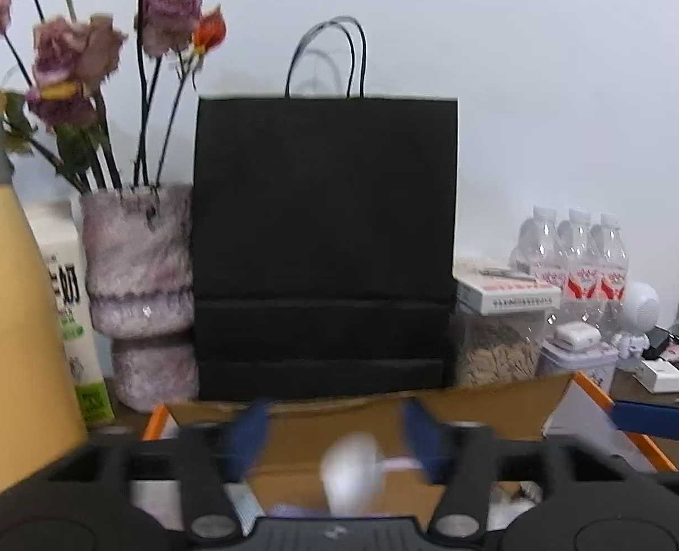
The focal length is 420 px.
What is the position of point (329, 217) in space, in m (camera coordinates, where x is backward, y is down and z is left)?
(-0.385, -0.055, 0.009)

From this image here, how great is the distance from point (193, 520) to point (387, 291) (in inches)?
13.76

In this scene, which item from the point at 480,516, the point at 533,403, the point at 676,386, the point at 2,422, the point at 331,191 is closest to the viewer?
the point at 480,516

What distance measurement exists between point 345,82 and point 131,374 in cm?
41.2

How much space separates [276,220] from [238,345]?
12.9 centimetres

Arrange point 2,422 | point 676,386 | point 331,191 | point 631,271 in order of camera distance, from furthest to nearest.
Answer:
point 631,271
point 676,386
point 331,191
point 2,422

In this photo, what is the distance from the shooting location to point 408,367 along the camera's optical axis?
413mm

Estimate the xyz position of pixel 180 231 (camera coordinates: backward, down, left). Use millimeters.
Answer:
(-384, -45, 155)

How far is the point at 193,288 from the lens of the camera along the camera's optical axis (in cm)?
38.6

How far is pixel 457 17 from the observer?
44.8 cm

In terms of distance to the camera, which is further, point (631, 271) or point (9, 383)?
point (631, 271)

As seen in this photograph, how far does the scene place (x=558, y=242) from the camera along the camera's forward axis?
0.509m

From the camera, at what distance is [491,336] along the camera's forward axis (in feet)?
1.347

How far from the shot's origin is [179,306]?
390mm

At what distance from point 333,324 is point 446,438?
1.013 ft

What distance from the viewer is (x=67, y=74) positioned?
0.241 metres

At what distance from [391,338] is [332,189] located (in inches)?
6.18

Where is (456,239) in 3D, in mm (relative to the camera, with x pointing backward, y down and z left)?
(-516, -48, -149)

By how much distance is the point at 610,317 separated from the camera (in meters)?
0.513

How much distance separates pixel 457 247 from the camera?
1.700ft

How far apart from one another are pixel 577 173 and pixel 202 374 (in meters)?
0.549

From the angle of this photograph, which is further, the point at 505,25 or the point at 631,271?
the point at 631,271

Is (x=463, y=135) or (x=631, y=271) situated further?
(x=631, y=271)
